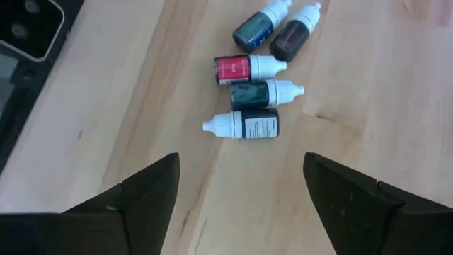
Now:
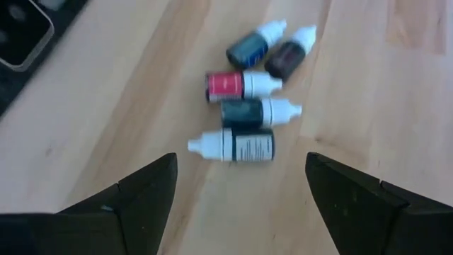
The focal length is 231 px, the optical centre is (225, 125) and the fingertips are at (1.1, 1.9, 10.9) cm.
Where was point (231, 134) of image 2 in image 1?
[241, 116]
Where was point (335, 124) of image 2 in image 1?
[336, 100]
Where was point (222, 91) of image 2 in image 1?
[231, 75]
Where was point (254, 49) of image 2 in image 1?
[259, 30]
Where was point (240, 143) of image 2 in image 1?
[249, 124]
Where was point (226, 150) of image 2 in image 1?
[237, 130]
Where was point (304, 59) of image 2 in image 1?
[308, 37]
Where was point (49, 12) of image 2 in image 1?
out of view
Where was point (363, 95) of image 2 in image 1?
[364, 71]
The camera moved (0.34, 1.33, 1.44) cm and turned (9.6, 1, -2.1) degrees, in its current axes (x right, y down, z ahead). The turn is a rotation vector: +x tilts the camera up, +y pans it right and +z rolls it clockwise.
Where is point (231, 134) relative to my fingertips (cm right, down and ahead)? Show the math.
Match in image 1: (241, 116)
Lens distortion: small
Corrected for the turn = (241, 116) rotated by (-9.6, -1, 2.1) degrees = (237, 155)
Shift in y = 155 − 134 = 21 px
Pixels from centre = 155 − 125 = 30 px
Depth = (focal length × move down − pixels from centre × move ahead) ÷ shift = (231 × 1.33 − 30 × 1.44) ÷ 21 = (307.23 − 43.2) ÷ 21 = 264.03 ÷ 21 = 12.6 cm
Right of the camera = (x − centre x) × depth ÷ focal length = (231 − 225) × 12.6 ÷ 231 = 0.3 cm
Down from the camera = (y − centre y) × depth ÷ focal length = (134 − 125) × 12.6 ÷ 231 = 0.5 cm
Offset = (right, down, depth) − fingertips = (0.3, 0.5, 12.6) − (1.1, 1.9, 10.9) = (-0.8, -1.4, 1.7) cm
Between the fingers? no
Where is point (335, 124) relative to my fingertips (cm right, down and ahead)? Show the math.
Match in image 1: (336, 100)
Lens distortion: small
Corrected for the turn = (336, 100) rotated by (-9.6, -1, 2.1) degrees = (331, 143)
Shift in y = 143 − 124 = 19 px
Pixels from centre = 143 − 125 = 18 px
Depth = (focal length × move down − pixels from centre × move ahead) ÷ shift = (231 × 1.33 − 18 × 1.44) ÷ 19 = (307.23 − 25.92) ÷ 19 = 281.31 ÷ 19 = 14.8 cm
Right of the camera ≈ 7.2 cm
Down from the camera ≈ -0.1 cm
Offset = (right, down, depth) − fingertips = (7.2, -0.1, 14.8) − (1.1, 1.9, 10.9) = (6.1, -2.0, 3.9) cm
Between the fingers? no
